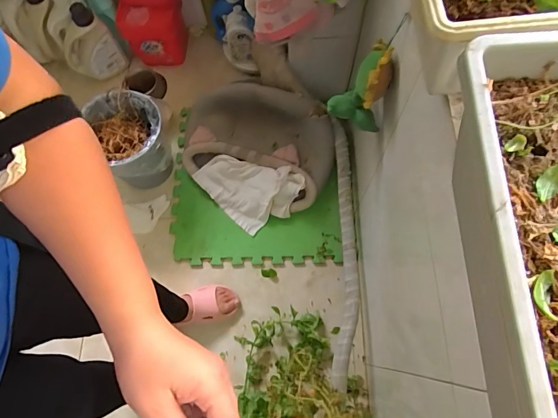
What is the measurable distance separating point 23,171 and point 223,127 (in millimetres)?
1069

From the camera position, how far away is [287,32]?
93.2 cm

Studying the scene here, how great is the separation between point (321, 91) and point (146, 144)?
581 millimetres

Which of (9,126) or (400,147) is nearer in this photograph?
(9,126)

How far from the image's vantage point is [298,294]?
113.5 centimetres

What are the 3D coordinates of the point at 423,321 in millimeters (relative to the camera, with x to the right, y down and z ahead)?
(418, 326, 1065)

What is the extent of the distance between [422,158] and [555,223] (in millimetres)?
854

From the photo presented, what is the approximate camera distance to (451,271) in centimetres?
108.8

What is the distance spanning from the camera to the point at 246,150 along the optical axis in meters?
1.231

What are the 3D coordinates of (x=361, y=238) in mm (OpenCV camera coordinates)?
(263, 93, 1175)

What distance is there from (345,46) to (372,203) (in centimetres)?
47.8

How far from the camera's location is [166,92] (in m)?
1.411

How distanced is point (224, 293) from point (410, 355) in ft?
1.828

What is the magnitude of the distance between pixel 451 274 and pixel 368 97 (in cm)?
65.0

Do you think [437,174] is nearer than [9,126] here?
No

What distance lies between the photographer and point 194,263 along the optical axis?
1.170 meters

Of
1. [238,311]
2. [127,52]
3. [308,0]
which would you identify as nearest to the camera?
[308,0]

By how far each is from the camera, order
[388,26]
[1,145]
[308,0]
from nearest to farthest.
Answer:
[1,145] < [308,0] < [388,26]

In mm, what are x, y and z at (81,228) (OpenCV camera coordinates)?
(-141, 14, 262)

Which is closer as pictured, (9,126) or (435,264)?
(9,126)

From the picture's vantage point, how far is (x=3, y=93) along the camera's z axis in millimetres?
247

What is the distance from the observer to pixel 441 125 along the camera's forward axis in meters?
1.052

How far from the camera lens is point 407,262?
3.724 ft
